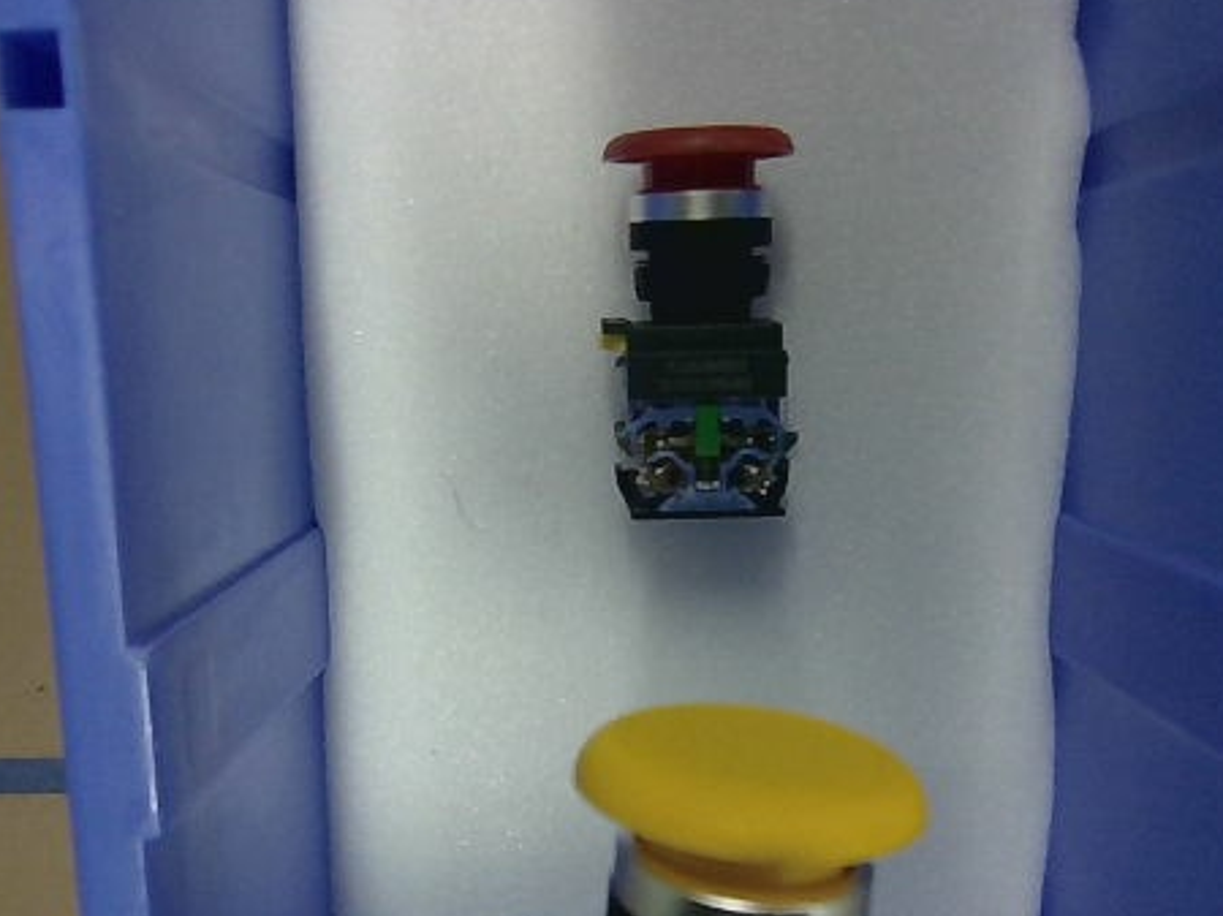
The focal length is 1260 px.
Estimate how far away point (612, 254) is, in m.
0.278
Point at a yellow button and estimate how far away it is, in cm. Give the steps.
Position in the image: (786, 797)
Edges: (594, 737), (912, 839)
Size in the image = sqrt((912 - 594)^2 + (839 - 737)^2) = 334 px
Actual size: about 4.1 cm
Distance = focal length * actual size / size in the image = 1260 * 4.1 / 334 = 15.5 cm
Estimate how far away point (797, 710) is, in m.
0.297
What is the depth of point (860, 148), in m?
0.274
